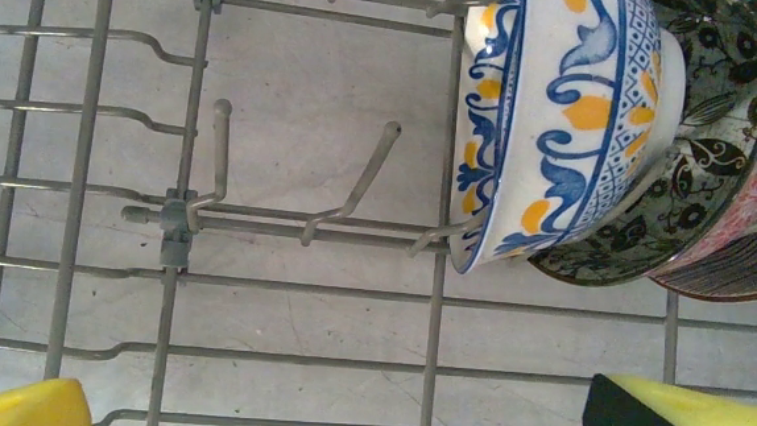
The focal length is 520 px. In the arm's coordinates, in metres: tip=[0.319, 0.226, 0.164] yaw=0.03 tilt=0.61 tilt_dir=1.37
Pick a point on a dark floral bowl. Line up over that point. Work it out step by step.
Dark floral bowl: pixel (711, 15)
Spot straight below the gripper: (286, 327)
Gap right in the image ≈ 0.144 m
Gap up in the image ≈ 0.114 m
Image right, in the arm's axes = (cos(yaw), sin(yaw)) = (cos(0.03), sin(0.03)) = (1.000, 0.030)
Image up, in the arm's axes = (-sin(yaw), cos(yaw)) = (-0.030, 1.000)
Move = gap right * image right + gap up * image up = 0.144 * (1.000, 0.030) + 0.114 * (-0.030, 1.000) = (0.141, 0.118) m
Target = tip + move = (0.319, 0.226) + (0.141, 0.118) = (0.460, 0.344) m
Distance to move = sqrt(0.141^2 + 0.118^2) = 0.184 m
Already lined up (within 0.02 m)? 0.184 >= 0.02, so no
